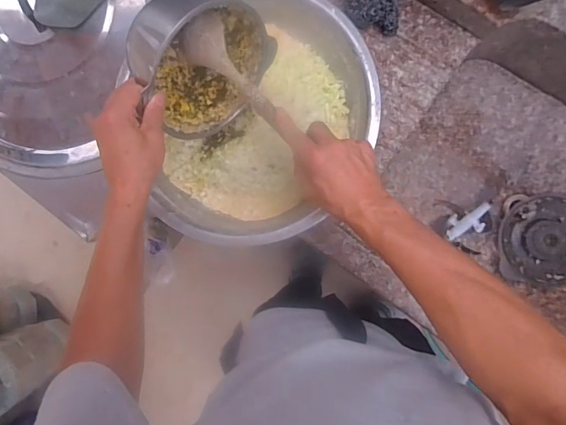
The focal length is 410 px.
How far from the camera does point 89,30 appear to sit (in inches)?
27.15

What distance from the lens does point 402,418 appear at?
0.34 meters

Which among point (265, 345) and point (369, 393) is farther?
point (265, 345)

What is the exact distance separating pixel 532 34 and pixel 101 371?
0.83 metres

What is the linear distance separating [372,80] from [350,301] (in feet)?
2.79

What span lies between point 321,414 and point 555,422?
0.17 metres

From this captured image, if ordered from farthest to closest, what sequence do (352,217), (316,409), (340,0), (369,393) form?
(340,0) > (352,217) > (369,393) > (316,409)

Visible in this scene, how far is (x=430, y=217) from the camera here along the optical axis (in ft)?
2.95

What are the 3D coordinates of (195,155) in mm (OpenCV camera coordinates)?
(-146, -93, 662)

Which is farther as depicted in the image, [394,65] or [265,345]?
[394,65]

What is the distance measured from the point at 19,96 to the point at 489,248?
981mm

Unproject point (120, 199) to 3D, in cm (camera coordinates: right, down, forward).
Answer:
(-16.7, -1.4, 40.3)

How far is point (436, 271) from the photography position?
0.41 m

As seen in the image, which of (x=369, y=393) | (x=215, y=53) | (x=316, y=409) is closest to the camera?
(x=316, y=409)

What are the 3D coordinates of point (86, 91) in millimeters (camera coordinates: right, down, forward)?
(-359, -222, 709)

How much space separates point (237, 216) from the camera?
0.68m

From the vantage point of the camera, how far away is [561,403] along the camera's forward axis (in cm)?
33.8

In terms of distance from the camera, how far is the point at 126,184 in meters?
0.41

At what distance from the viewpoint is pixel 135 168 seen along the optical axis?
0.41 metres

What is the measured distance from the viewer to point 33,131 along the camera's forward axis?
0.75 metres

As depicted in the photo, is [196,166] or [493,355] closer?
[493,355]

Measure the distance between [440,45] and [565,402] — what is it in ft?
2.05

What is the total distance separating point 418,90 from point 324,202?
0.41 m
